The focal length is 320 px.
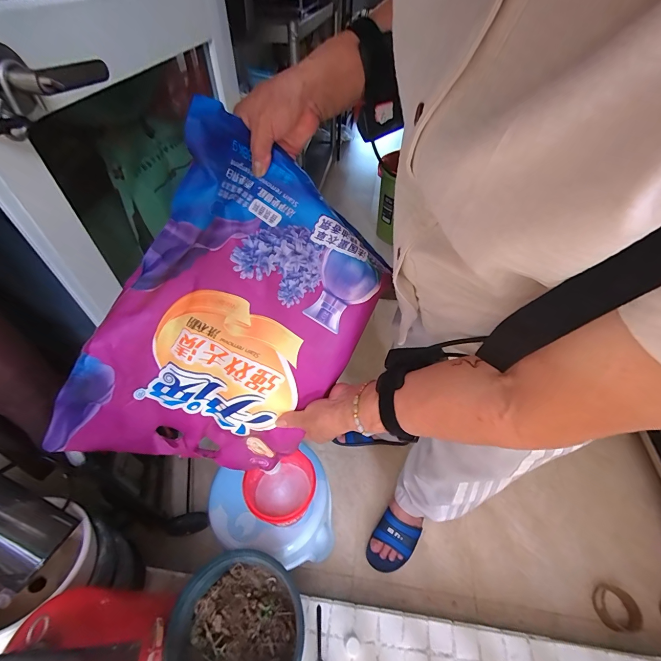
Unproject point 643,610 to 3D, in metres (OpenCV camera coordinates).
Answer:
(0.784, 0.699, 0.810)

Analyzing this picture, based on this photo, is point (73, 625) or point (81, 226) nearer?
point (73, 625)

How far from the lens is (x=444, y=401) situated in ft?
0.907

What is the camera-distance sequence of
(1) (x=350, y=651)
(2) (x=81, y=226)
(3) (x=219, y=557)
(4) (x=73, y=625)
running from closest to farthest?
(4) (x=73, y=625) < (2) (x=81, y=226) < (3) (x=219, y=557) < (1) (x=350, y=651)

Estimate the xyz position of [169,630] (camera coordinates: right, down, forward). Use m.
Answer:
(-0.264, 0.490, 0.529)

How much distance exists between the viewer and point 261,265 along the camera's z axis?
0.425 metres

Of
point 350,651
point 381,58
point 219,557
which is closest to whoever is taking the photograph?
point 381,58

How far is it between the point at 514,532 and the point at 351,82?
3.753ft

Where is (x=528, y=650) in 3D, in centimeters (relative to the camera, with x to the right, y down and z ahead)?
(40.8, 66.0, 66.8)

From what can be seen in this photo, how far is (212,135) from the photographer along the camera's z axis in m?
0.344

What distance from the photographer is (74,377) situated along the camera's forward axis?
414 millimetres

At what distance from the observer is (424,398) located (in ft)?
0.977

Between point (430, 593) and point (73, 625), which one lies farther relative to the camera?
point (430, 593)

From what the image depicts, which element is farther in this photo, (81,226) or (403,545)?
(403,545)

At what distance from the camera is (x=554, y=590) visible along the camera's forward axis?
83.2 cm

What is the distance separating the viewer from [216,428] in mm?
530

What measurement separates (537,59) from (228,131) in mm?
315

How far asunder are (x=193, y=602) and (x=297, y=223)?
2.273 feet

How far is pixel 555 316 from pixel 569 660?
0.920 m

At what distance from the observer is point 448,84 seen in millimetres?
160

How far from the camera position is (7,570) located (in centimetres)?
49.0

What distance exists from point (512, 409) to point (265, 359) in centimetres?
30.6

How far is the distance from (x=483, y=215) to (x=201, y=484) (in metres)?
1.088
